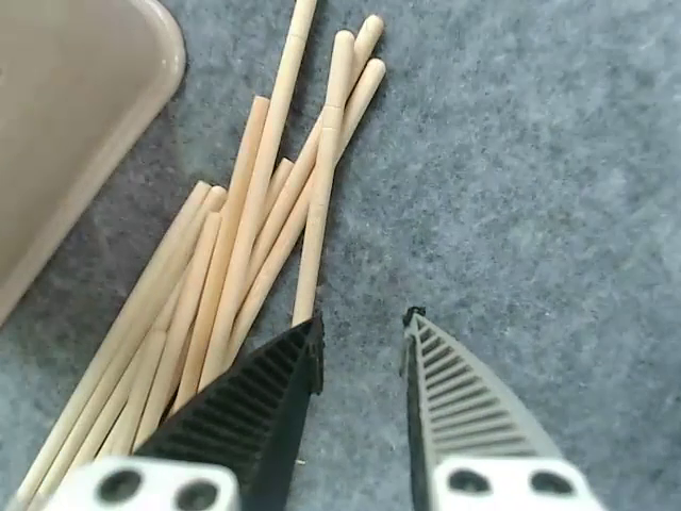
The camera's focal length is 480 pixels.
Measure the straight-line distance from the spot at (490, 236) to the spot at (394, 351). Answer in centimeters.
roughly 4.5 cm

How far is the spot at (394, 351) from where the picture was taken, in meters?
About 0.149 m from the camera.

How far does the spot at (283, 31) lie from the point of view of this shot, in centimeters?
Somewhere near 14.3 cm.

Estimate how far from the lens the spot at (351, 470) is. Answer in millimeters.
It's roughly 157 mm from the lens.

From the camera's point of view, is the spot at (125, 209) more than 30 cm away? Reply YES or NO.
NO

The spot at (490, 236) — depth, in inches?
Estimated at 5.5 in.

